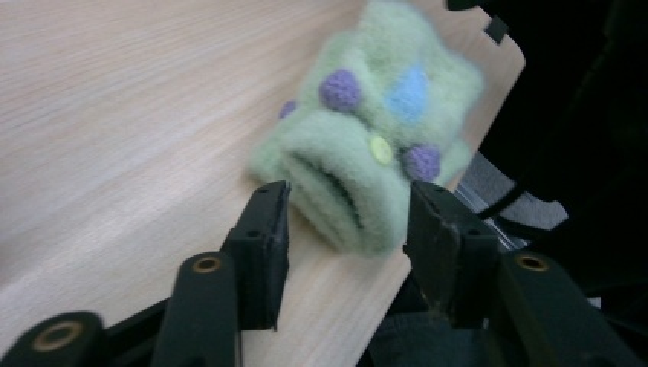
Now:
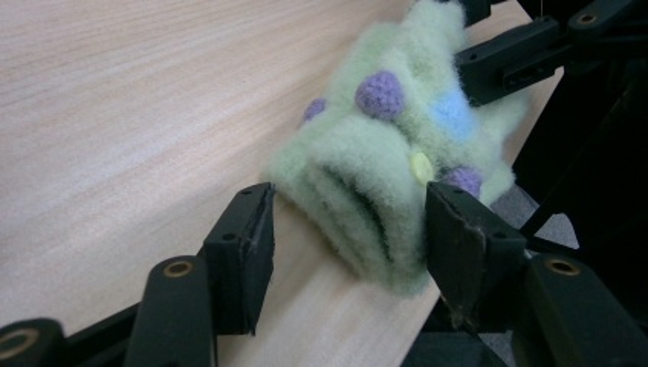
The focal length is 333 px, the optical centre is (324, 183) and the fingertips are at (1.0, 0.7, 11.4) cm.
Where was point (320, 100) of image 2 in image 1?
[291, 101]
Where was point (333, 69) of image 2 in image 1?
[303, 75]
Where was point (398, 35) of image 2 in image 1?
[355, 36]
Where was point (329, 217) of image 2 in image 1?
[304, 198]
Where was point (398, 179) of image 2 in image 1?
[358, 157]
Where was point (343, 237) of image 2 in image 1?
[318, 214]
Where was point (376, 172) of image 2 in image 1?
[338, 152]
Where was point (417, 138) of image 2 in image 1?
[374, 124]
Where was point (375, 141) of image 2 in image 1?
[336, 129]
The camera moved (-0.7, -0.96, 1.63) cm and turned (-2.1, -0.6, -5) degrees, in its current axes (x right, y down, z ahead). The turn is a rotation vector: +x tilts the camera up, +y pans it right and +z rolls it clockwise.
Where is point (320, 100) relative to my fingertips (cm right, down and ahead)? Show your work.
In image 1: (291, 101)
Lens distortion: small
With the camera's turn undone = (291, 101) rotated by (2.1, 0.6, 5) degrees = (302, 86)
Parallax in x = 302 - 320 = -18 px
Pixels from centre = 302 - 324 = -22 px
Depth = (focal length · move right - pixels from centre · move ahead) / parallax = (333 · (-0.7) - (-22) · 1.63) / (-18) = (-233.1 - (-35.86)) / (-18) = -197.24 / (-18) = 11.0 cm
Right of the camera = (x - centre x) · depth / focal length = (320 - 324) · 11.0 / 333 = -0.1 cm
Down from the camera = (y - centre y) · depth / focal length = (100 - 183) · 11.0 / 333 = -2.7 cm
Offset = (right, down, depth) - fingertips = (-0.1, -2.7, 11.0) - (1.0, 0.7, 11.4) = (-1.1, -3.4, -0.4) cm
If I closed now, would that point be between the fingertips? no
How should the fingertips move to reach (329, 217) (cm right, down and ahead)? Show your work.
In image 1: (304, 198)
Lens distortion: small
With the camera's turn undone = (304, 198) rotated by (2.1, 0.6, 5) degrees = (307, 184)
Parallax in y = 184 - 217 = -33 px
Pixels from centre = 184 - 183 = 1 px
Depth = (focal length · move down - pixels from centre · move ahead) / parallax = (333 · (-0.96) - 1 · 1.63) / (-33) = (-319.68 - 1.63) / (-33) = -321.31 / (-33) = 9.7 cm
Right of the camera = (x - centre x) · depth / focal length = (329 - 324) · 9.7 / 333 = 0.1 cm
Down from the camera = (y - centre y) · depth / focal length = (217 - 183) · 9.7 / 333 = 1.0 cm
Offset = (right, down, depth) - fingertips = (0.1, 1.0, 9.7) - (1.0, 0.7, 11.4) = (-0.9, 0.3, -1.7) cm
If I closed now, would that point be between the fingertips? yes
